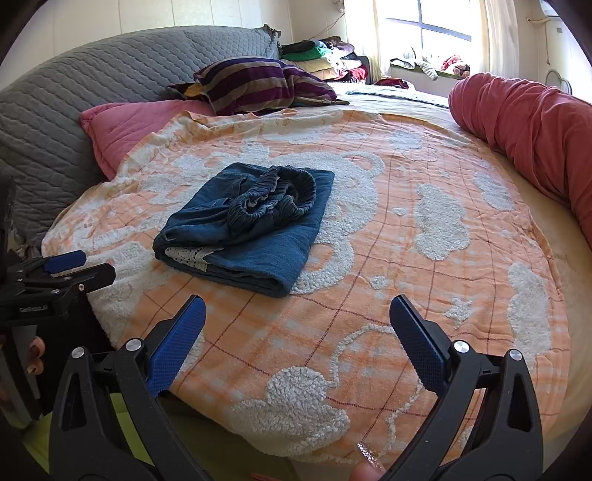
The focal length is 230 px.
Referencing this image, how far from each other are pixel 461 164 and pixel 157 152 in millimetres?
821

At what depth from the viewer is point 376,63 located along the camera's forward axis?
1902 mm

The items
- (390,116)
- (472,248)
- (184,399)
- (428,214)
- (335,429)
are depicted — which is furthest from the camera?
(390,116)

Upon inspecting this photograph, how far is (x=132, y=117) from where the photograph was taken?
54.5cm

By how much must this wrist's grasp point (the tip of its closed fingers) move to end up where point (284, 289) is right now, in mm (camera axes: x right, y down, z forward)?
(-11, 10, 70)

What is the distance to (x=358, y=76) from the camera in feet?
5.82

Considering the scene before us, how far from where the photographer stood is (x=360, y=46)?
1.82 meters

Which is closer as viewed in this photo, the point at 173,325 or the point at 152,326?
the point at 173,325

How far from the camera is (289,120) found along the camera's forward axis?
2.016 feet

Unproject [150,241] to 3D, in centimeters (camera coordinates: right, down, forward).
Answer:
(-22.2, 0.7, 29.9)

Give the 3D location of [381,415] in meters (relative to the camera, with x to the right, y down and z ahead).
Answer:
(0.064, 0.133, 0.122)

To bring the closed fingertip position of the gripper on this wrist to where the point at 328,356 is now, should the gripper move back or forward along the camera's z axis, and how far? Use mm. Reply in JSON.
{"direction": "forward", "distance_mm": 34}

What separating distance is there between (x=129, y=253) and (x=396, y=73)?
298.5cm

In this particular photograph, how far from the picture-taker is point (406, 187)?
0.35m

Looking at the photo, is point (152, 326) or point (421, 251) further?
point (421, 251)

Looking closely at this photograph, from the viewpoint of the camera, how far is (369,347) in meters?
0.16

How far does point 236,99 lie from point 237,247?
704mm

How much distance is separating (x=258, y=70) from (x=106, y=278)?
2.848 ft

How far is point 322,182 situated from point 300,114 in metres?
0.45

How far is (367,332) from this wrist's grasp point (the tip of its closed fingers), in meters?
0.09

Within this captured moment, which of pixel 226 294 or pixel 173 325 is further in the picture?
pixel 226 294

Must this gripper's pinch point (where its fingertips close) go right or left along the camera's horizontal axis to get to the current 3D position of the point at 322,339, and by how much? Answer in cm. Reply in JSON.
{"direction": "right", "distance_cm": 2.1}

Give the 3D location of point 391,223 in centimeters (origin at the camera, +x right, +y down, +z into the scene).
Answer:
(12.9, -1.8, 28.8)

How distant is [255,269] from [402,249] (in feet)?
0.56

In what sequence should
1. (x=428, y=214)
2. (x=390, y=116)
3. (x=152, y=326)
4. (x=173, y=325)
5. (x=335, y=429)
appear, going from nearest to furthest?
(x=173, y=325), (x=335, y=429), (x=152, y=326), (x=428, y=214), (x=390, y=116)

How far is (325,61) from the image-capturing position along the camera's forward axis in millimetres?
1490

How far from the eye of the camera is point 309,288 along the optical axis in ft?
0.70
